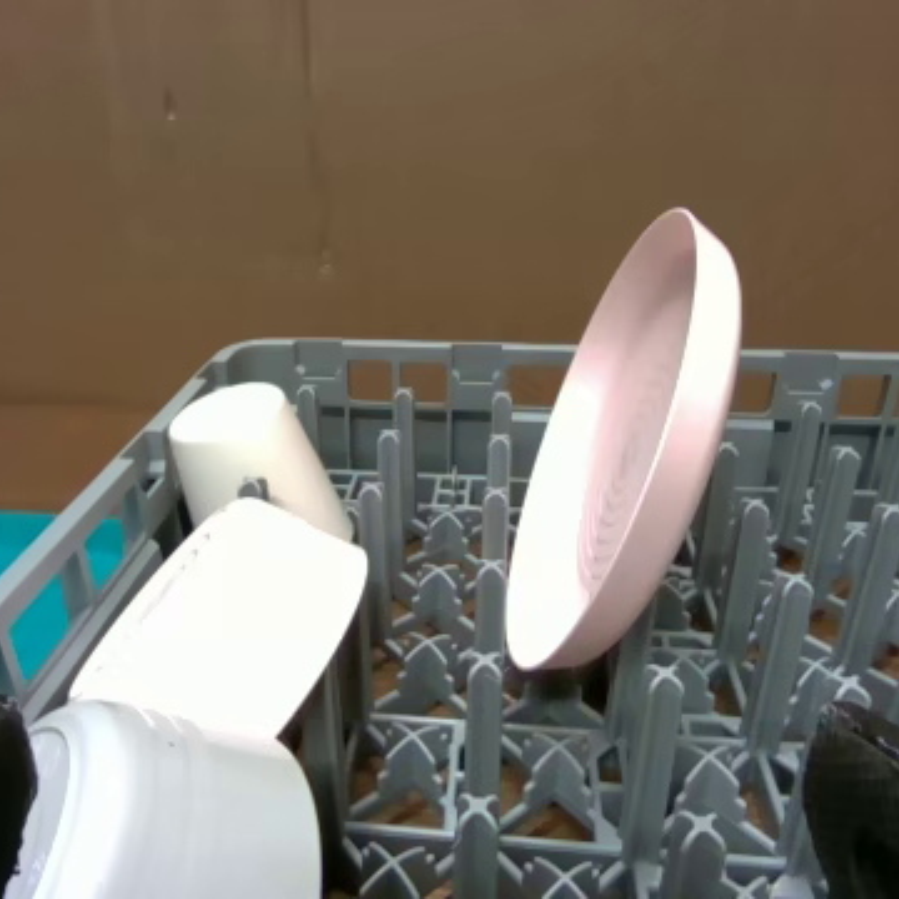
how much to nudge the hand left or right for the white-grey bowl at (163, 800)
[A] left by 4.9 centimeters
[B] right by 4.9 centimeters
A
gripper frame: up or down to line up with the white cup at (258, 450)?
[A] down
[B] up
A
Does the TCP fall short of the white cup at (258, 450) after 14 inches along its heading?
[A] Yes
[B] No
B
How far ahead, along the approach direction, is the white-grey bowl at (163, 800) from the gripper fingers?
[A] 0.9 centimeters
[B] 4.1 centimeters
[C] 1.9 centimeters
B
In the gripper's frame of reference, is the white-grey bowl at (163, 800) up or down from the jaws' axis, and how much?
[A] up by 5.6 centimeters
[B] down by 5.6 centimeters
B
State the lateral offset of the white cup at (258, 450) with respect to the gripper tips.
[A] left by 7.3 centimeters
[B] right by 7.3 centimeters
A
